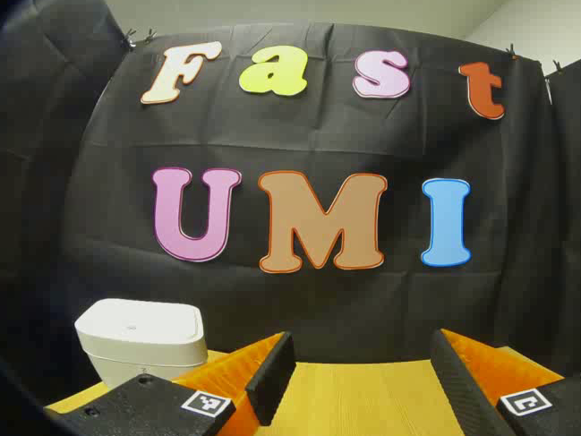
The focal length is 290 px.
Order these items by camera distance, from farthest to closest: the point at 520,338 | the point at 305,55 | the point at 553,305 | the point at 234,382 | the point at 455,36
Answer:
1. the point at 455,36
2. the point at 305,55
3. the point at 520,338
4. the point at 553,305
5. the point at 234,382

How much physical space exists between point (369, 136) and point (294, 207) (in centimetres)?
29.3

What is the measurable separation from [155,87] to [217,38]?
0.311 meters

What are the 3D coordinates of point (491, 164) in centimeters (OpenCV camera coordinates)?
(55.9, -17.1, 63.6)

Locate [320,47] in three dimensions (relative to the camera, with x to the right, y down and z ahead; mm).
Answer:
(59, -625, 769)

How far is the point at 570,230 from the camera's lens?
0.486 metres

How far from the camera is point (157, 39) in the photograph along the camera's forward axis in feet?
2.993

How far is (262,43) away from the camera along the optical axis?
81.3 centimetres

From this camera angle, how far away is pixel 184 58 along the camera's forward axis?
0.858 meters

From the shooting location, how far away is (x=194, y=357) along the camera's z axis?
0.321 m

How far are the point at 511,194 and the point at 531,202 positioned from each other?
72 mm

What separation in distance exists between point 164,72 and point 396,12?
1738 mm

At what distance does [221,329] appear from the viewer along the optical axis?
75.0cm

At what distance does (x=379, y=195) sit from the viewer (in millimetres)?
688

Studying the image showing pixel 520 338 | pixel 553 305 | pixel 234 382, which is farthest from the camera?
pixel 520 338

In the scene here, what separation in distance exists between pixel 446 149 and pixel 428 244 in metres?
0.306

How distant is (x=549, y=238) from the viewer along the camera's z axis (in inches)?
20.89

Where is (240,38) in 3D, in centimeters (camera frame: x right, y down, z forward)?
(-23.5, -71.9, 83.5)

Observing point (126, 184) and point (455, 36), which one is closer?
point (126, 184)

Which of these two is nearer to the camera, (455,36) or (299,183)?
(299,183)

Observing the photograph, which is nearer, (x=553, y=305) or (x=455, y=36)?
(x=553, y=305)

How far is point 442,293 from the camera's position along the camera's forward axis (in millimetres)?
655

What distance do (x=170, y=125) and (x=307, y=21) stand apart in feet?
2.081
